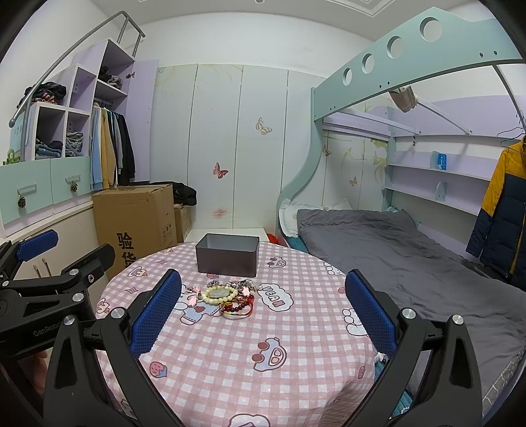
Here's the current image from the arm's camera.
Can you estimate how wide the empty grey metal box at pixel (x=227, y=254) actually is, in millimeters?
144 millimeters
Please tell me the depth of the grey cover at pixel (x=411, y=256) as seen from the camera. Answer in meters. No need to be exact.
0.90 meters
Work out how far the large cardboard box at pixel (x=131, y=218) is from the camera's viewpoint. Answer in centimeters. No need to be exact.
91 centimeters
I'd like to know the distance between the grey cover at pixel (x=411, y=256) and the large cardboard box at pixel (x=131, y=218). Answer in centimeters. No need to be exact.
154 centimeters
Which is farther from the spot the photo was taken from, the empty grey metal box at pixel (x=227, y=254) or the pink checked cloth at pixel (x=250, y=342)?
the empty grey metal box
